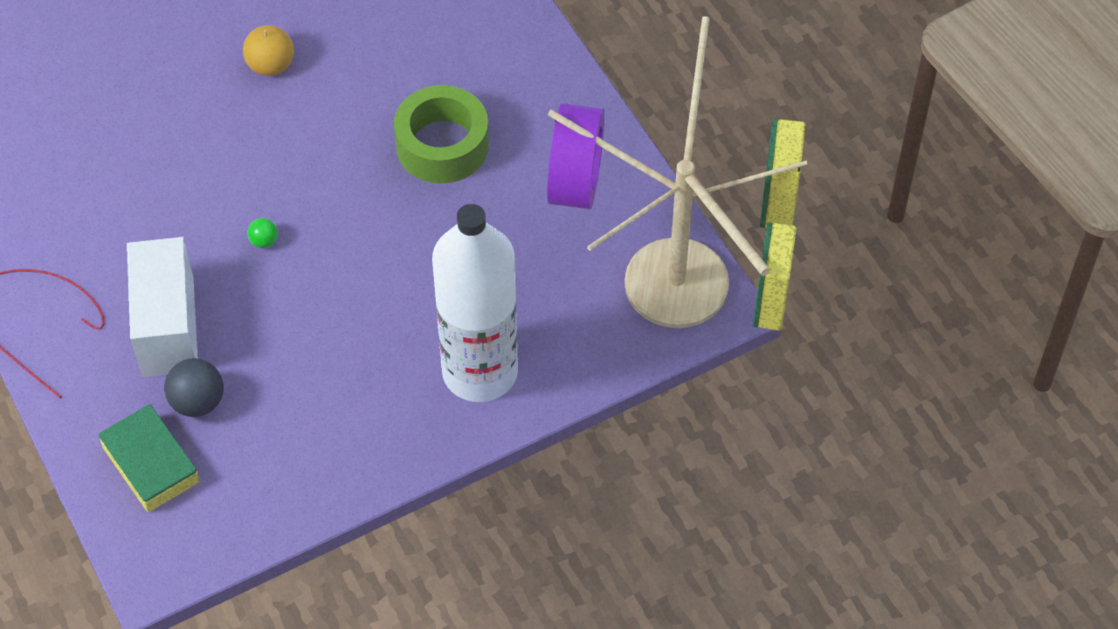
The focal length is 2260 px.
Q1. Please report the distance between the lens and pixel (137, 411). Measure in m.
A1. About 2.55 meters

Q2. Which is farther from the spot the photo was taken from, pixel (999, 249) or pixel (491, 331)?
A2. Pixel (999, 249)

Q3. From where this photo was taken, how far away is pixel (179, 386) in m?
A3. About 2.54 meters

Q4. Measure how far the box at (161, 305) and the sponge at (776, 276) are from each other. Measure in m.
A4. About 0.70 meters

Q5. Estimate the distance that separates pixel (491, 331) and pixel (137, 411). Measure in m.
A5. About 0.42 meters

